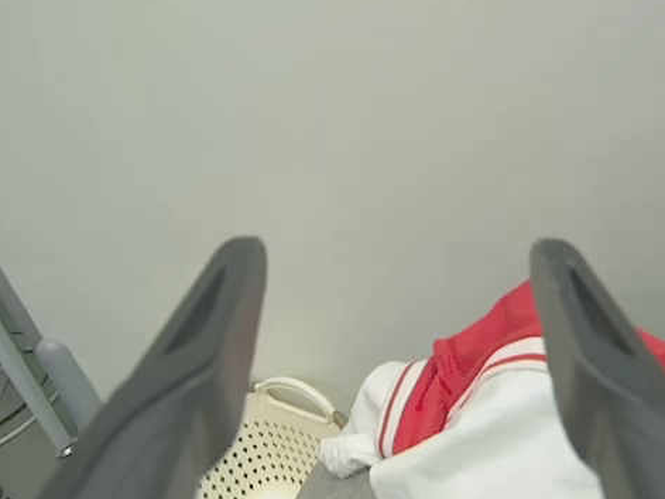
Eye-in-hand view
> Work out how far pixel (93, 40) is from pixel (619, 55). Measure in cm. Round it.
46
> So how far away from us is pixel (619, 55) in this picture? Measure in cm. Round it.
52
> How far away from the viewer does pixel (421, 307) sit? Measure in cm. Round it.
72
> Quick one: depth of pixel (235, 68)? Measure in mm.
622
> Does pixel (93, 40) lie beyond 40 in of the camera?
no
